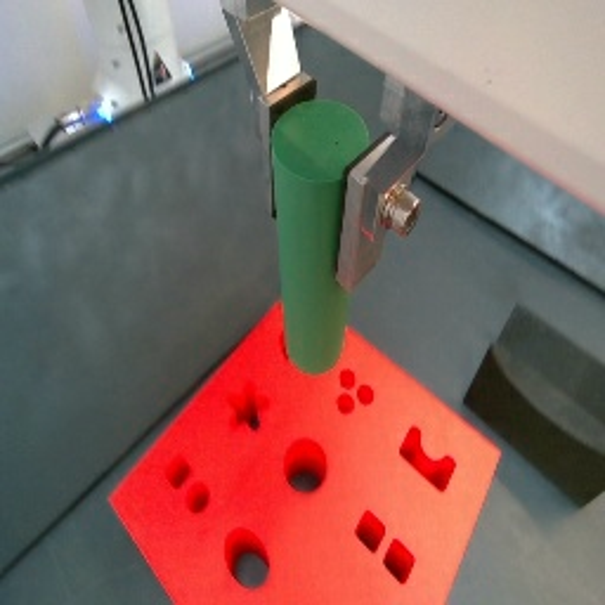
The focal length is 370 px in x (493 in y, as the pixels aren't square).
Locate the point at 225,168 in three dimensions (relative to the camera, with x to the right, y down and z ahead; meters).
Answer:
(-0.078, -0.115, 0.415)

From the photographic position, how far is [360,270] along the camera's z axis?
13.3 centimetres

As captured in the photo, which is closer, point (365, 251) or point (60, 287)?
point (365, 251)

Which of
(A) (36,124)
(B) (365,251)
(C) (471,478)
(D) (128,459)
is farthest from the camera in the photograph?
(A) (36,124)

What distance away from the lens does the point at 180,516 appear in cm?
28.4

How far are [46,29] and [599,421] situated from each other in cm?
98.8

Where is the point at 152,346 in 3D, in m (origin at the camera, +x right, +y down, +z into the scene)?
(-0.144, 0.031, 0.371)

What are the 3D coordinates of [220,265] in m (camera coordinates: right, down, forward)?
(-0.082, -0.033, 0.411)

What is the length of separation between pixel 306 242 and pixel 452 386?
1.062 ft

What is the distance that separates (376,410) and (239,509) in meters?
0.13

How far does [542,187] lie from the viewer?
49.1 cm

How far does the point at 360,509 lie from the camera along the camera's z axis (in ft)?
0.94

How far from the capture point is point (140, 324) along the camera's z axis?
0.37m

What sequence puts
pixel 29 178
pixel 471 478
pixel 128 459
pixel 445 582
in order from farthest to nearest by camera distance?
1. pixel 128 459
2. pixel 29 178
3. pixel 471 478
4. pixel 445 582

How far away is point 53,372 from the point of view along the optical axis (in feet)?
1.07

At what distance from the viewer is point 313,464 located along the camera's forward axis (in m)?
0.33

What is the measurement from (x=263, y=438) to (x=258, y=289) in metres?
0.15

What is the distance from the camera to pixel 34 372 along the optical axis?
318 millimetres

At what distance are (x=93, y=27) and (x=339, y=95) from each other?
32.6 centimetres

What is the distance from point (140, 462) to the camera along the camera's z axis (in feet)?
1.00

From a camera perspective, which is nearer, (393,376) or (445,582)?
(445,582)

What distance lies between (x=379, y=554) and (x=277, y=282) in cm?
25.2

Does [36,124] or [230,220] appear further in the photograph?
[36,124]
